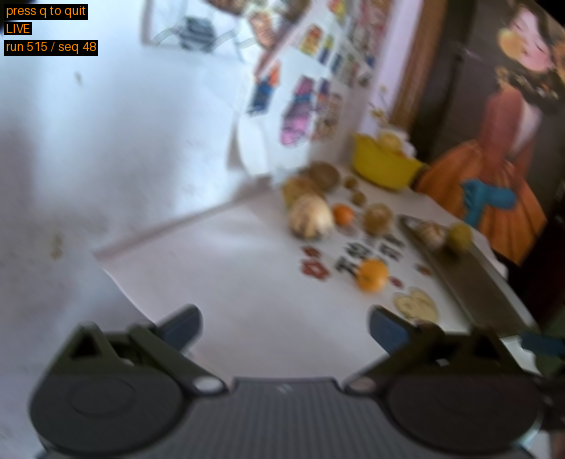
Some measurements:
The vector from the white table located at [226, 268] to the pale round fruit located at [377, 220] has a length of 0.236 m.
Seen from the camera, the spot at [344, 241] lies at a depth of 0.339 m.
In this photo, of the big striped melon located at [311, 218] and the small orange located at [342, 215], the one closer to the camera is the big striped melon.
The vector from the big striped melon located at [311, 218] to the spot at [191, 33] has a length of 0.222 m.
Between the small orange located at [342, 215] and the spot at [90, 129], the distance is 0.321 m.
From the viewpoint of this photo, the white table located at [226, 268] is 0.231 m away.
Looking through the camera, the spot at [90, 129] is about 0.130 m away.
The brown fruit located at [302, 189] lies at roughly 0.329 m from the camera.
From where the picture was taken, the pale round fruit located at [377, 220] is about 0.361 m away.
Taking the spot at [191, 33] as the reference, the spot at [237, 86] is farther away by 0.084 m.
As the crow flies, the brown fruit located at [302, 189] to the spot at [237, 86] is 0.152 m.
